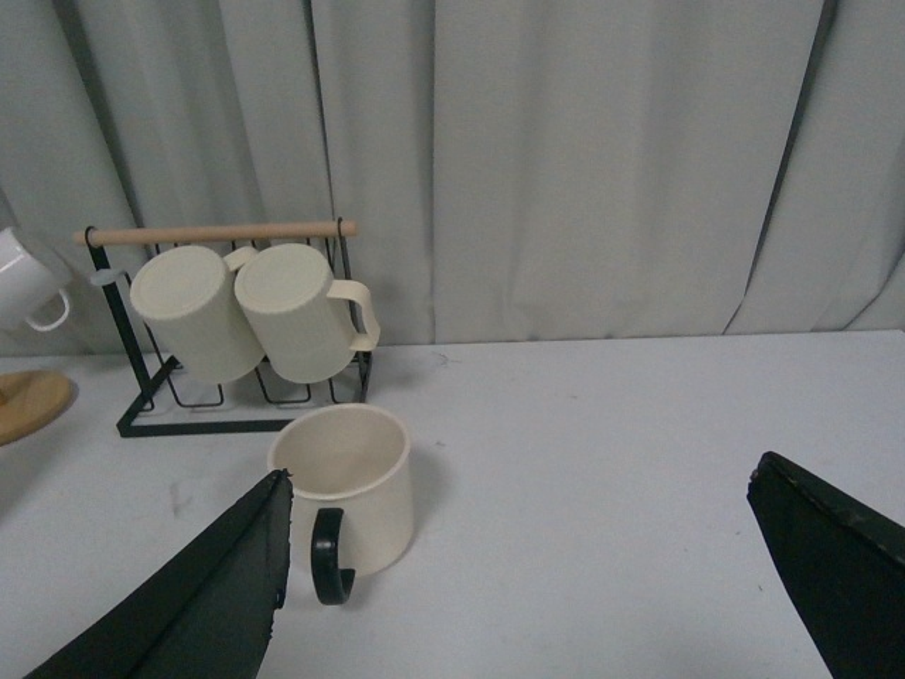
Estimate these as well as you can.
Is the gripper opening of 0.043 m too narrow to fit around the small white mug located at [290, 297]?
Yes
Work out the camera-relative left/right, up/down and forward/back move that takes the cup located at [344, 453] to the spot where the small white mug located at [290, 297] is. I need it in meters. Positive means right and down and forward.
-0.039, -0.120, -0.010
